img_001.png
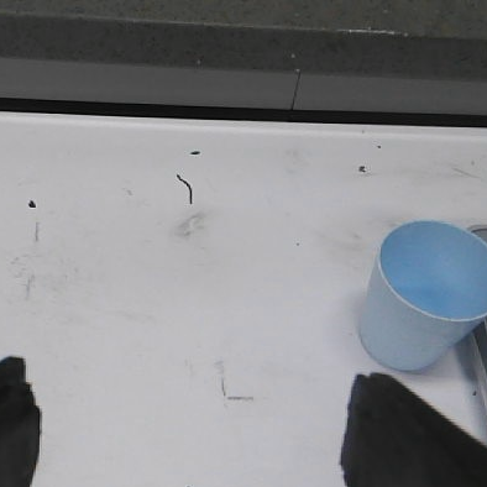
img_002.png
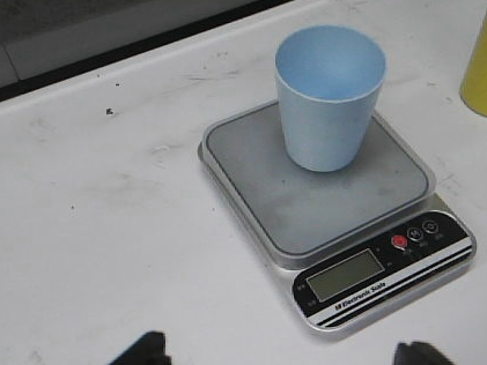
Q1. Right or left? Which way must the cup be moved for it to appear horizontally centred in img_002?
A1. Left

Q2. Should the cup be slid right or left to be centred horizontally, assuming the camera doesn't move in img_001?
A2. Left

